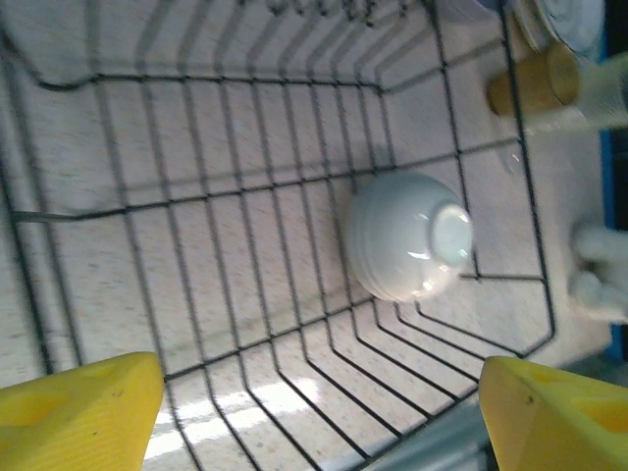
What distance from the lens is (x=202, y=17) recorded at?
0.928 feet

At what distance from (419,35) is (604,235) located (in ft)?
1.316

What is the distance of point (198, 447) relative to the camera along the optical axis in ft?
0.889

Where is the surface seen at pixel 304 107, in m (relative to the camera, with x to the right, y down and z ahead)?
(-0.008, -0.110, 0.328)

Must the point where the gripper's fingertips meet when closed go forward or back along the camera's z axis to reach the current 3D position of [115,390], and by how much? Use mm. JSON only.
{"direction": "back", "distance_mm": 19}

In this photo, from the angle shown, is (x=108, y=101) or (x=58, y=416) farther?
(x=108, y=101)

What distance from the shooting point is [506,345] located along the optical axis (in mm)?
474

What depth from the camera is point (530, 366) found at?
8.1cm

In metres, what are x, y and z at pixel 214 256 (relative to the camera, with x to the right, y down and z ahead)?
(-0.074, 0.016, 0.282)

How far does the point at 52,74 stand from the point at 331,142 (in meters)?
0.208

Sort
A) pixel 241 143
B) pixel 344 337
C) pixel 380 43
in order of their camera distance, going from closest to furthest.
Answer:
pixel 241 143 → pixel 344 337 → pixel 380 43

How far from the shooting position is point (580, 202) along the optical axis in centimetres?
59.3

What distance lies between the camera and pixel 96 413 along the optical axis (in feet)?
0.224

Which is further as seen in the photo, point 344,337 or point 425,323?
point 425,323

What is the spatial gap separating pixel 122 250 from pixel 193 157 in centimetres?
8.2

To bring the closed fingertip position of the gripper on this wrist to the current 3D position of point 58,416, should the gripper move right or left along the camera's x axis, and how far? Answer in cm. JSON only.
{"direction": "left", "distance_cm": 4.4}

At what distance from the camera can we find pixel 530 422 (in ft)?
0.236

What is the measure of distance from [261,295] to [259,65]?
7.27 inches

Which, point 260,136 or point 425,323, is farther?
point 425,323

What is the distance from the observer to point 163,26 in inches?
10.55

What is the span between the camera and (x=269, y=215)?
307mm

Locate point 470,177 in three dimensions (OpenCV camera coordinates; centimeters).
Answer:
(18.4, -6.8, 44.7)

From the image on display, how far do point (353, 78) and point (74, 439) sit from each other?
35.5 centimetres

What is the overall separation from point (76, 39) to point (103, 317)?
0.581 feet

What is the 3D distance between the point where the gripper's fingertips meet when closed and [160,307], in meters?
0.199

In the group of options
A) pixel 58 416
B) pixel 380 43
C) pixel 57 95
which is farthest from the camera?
pixel 380 43

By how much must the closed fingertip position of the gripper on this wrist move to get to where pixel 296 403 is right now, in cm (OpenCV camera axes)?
(-1.5, 10.5, 22.1)
